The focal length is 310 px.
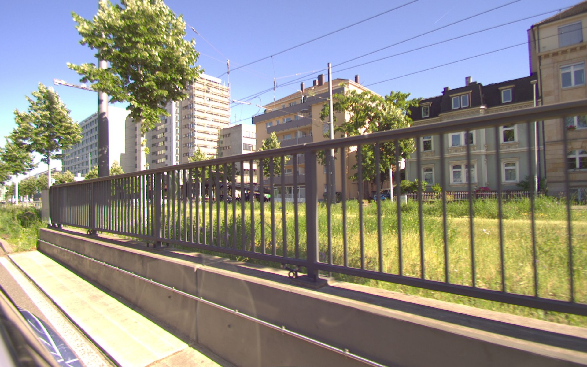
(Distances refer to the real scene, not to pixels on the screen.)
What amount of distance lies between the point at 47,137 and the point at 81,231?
898 cm

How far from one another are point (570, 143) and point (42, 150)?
38.4 m

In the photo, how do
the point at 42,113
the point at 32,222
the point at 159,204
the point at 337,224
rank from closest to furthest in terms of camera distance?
the point at 159,204, the point at 337,224, the point at 32,222, the point at 42,113

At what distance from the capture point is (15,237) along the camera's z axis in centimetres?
865

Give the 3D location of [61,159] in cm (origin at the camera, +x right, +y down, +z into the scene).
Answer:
(-1115, -108, 1496)

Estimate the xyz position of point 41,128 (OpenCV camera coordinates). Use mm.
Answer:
(-10704, -2267, 13194)

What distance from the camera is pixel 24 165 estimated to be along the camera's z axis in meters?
20.7

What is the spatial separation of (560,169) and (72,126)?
37063 millimetres

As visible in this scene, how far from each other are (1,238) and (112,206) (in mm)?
7165

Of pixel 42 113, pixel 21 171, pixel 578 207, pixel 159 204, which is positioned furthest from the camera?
pixel 21 171

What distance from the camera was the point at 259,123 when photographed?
54405 mm

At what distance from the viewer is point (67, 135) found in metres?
14.3

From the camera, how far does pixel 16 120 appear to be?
41.7 feet

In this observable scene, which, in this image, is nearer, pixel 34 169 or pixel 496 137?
pixel 34 169

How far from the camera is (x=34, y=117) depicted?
44.8ft

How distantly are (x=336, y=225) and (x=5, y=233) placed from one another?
1074cm

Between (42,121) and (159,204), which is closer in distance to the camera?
(159,204)

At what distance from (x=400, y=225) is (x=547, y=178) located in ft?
16.7

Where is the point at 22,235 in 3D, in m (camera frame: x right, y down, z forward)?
(-7.33, 1.42, 8.41)

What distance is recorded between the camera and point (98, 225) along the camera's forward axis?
7.21 meters

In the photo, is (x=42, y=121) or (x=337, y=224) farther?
(x=42, y=121)

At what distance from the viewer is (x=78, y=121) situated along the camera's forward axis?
1483cm

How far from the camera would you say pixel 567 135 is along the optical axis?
27215 millimetres
